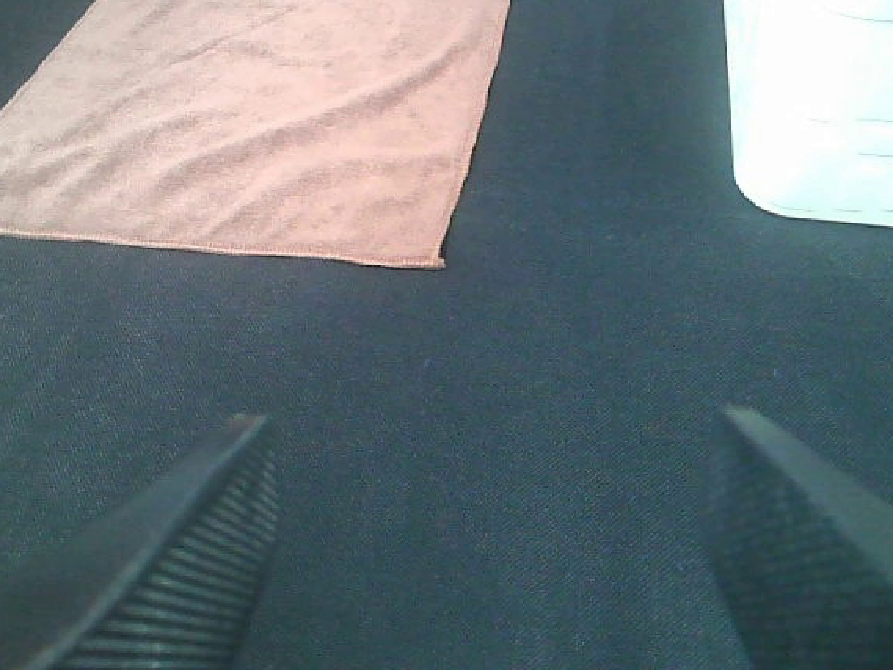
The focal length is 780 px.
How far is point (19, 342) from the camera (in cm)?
42.7
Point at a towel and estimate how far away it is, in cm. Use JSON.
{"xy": [250, 98], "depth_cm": 55.3}
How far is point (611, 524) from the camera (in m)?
0.358
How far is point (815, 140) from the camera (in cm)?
41.9
